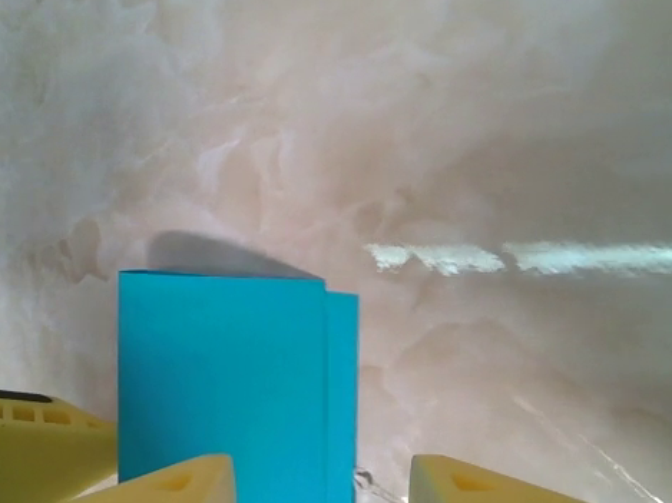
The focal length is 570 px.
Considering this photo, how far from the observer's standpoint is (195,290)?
164mm

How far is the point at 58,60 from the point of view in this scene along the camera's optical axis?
0.789ft

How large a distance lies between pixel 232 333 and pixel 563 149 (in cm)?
9.8

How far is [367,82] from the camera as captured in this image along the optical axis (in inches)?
5.40

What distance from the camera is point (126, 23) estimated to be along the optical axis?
204 mm

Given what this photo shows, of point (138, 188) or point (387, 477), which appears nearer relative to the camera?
point (387, 477)

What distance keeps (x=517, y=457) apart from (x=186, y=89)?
0.474ft

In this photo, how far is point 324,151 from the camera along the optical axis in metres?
0.147

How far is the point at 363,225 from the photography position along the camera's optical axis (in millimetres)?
140

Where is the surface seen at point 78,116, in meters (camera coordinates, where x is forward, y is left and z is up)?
(0.232, 0.107, 0.056)

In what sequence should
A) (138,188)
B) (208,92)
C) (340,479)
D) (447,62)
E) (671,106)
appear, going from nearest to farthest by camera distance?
(671,106)
(447,62)
(340,479)
(208,92)
(138,188)

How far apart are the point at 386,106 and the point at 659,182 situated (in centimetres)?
6.1

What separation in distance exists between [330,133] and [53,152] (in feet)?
0.530

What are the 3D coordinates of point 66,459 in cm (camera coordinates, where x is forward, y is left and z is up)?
(19.5, 9.6, -7.4)

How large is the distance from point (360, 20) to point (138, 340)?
0.368ft

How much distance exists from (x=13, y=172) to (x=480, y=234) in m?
0.252

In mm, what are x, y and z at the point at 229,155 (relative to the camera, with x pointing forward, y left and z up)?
(171, 32, 29)

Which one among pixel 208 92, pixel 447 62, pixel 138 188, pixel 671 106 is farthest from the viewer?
pixel 138 188

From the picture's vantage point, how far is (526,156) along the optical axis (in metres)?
0.113

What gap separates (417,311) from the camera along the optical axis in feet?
0.429

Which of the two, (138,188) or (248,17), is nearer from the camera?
(248,17)

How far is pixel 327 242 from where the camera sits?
5.80 inches

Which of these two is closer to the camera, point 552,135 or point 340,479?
point 552,135
